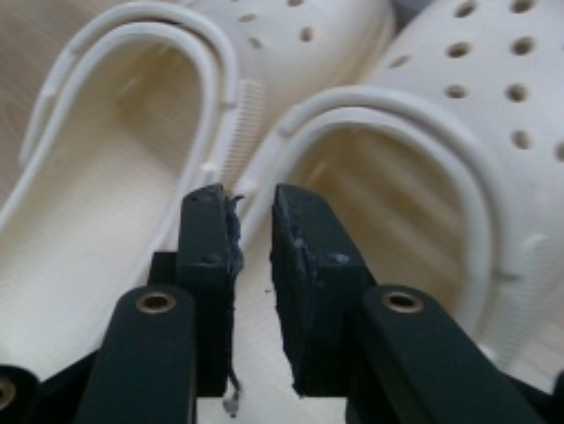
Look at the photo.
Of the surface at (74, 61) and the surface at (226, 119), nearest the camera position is the surface at (226, 119).
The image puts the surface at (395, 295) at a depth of 0.074 meters.
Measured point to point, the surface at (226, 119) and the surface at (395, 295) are 0.105 meters apart.
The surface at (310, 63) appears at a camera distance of 0.199 meters.
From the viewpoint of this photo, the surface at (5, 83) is 0.295 meters away.
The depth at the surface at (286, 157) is 0.151 meters.
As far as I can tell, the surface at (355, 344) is 0.075 meters from the camera.
